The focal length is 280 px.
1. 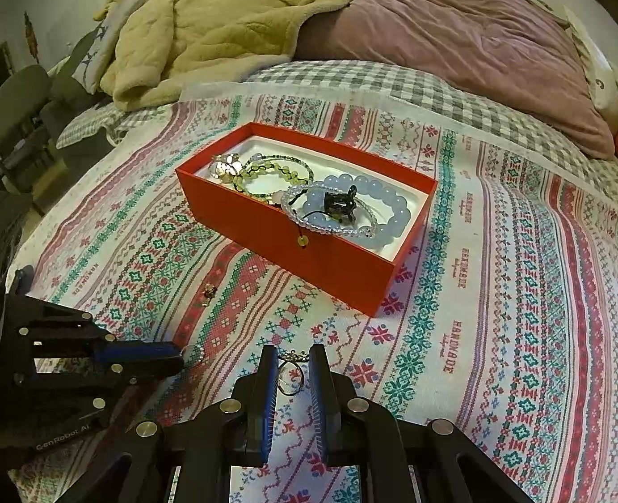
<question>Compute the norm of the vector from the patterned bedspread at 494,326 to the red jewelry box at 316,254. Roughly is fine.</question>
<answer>13 centimetres</answer>
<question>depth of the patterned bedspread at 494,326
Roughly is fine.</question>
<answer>15 centimetres</answer>
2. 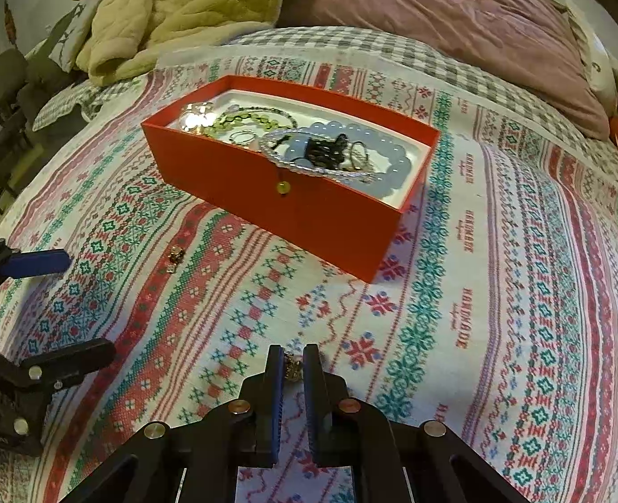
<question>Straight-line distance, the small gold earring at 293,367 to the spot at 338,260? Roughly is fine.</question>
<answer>6 centimetres</answer>
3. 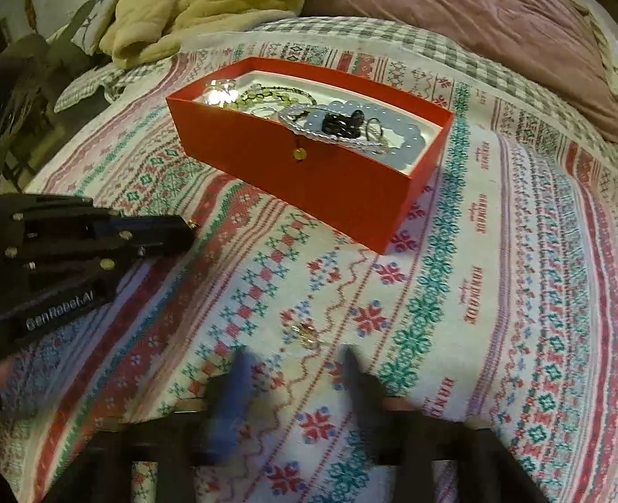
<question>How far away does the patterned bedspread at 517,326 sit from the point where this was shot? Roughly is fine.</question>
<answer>12 centimetres</answer>
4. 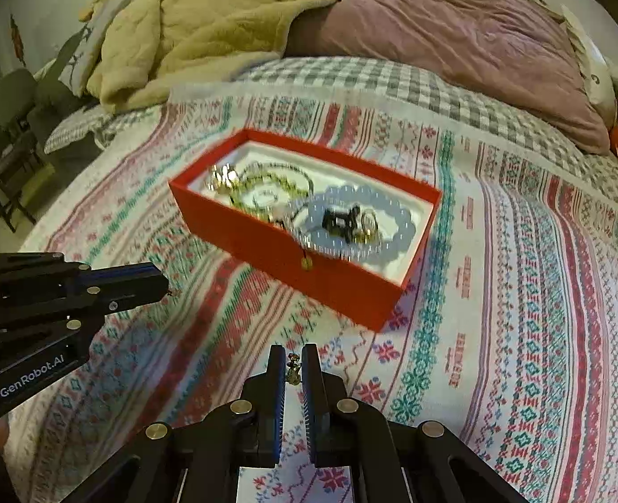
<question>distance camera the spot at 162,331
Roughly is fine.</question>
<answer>17 centimetres</answer>
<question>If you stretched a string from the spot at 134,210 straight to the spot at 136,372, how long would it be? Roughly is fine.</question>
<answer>17 centimetres</answer>
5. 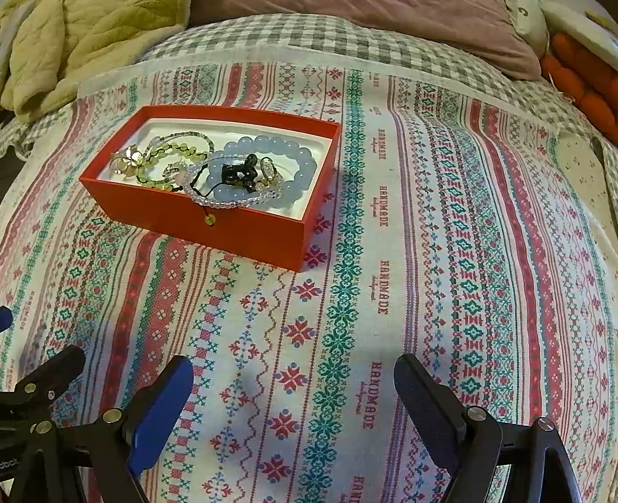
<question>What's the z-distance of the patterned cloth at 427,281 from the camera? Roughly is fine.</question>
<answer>17 centimetres</answer>
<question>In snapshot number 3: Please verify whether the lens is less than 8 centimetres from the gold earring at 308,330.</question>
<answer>no</answer>
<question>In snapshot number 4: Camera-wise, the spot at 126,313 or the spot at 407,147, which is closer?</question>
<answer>the spot at 126,313</answer>
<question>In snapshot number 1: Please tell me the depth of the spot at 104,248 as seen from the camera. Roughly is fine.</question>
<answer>22 centimetres</answer>
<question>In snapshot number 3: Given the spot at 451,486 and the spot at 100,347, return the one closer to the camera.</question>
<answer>the spot at 451,486</answer>
